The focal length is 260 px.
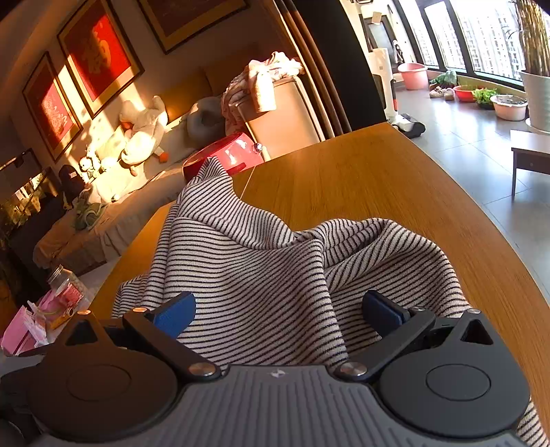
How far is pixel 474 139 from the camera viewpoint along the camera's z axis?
4.021 feet

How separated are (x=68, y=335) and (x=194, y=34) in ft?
6.303

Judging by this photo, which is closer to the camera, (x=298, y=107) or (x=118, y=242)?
(x=298, y=107)

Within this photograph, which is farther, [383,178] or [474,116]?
[474,116]

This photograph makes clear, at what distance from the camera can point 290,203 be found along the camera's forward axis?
31.1 centimetres

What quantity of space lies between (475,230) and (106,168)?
2323mm

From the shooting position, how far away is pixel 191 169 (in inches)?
28.33

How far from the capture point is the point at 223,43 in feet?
4.361

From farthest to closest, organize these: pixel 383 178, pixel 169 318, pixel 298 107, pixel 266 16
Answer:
pixel 266 16 > pixel 298 107 > pixel 383 178 > pixel 169 318

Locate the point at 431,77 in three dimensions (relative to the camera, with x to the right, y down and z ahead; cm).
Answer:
(207.2, -211.8, 250.9)

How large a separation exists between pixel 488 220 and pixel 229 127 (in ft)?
3.393

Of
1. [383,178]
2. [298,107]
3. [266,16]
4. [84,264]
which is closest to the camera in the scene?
[383,178]

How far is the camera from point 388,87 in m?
1.431

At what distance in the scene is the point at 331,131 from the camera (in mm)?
1029

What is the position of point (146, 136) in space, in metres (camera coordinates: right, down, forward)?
(-0.914, -0.682, 1.524)

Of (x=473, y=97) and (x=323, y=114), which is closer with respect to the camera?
(x=323, y=114)

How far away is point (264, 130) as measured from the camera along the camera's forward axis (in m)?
0.878

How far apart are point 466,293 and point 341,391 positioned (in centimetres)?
12.9

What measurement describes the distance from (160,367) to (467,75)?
3.319 meters

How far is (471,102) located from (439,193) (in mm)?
2534

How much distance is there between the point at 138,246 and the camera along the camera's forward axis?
1.436ft

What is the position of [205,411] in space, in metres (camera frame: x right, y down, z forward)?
(-0.015, 0.037, 0.043)

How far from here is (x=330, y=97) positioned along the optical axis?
0.987 meters
